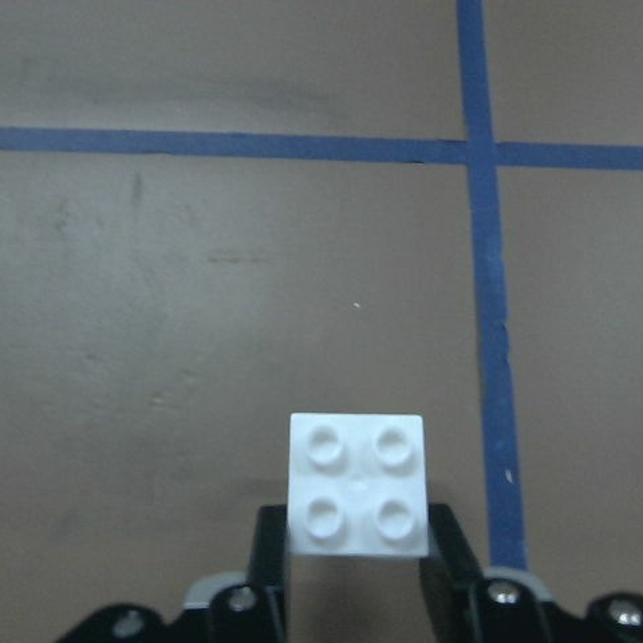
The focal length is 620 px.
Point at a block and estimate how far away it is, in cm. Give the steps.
Pixel: (356, 494)
Endpoints: (357, 414), (357, 555)
Size in pixels = 555 - 414 = 141 px
True size ≈ 3.1 cm
Depth = focal length × true size / size in pixels = 620 × 3.1 / 141 = 13.6 cm
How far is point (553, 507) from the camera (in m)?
0.175
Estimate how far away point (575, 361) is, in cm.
19.1
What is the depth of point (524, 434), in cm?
18.3
